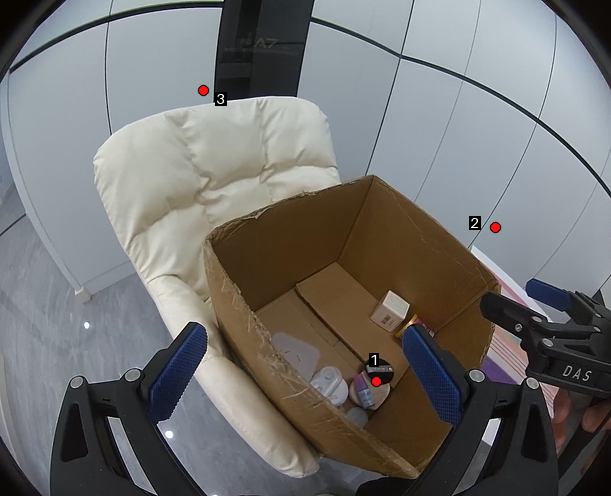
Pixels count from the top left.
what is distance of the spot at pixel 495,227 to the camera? The depth of the spot at pixel 495,227 is 100.4 cm.
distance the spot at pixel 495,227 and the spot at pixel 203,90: The segment joining the spot at pixel 495,227 and the spot at pixel 203,90 has a length of 155.4 cm.
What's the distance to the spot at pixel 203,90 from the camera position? The scene depth at the spot at pixel 203,90 is 59.0 cm.
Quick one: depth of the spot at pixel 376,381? The camera is separated from the spot at pixel 376,381 by 32.1 cm.
